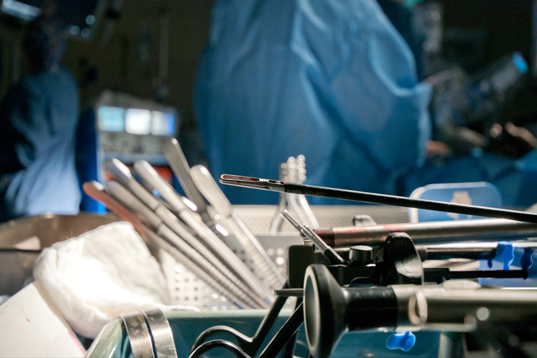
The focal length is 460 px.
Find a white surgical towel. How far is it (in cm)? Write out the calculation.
Location: (102, 277)
Edges: (36, 279), (162, 275)
Span in pixels = sqrt((162 - 36)^2 + (279 - 275)^2) = 126 px
True span: about 8.4 cm
Distance = focal length * true span / span in pixels = 460 * 8.4 / 126 = 30.7 cm
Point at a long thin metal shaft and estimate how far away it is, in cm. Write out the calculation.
Location: (159, 240)
Edges: (85, 183), (245, 307)
Span in pixels = sqrt((245 - 85)^2 + (307 - 183)^2) = 202 px
True span: about 15.1 cm
Distance = focal length * true span / span in pixels = 460 * 15.1 / 202 = 34.4 cm
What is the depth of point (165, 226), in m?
0.34
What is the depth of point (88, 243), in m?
0.33
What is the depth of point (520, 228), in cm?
25.0
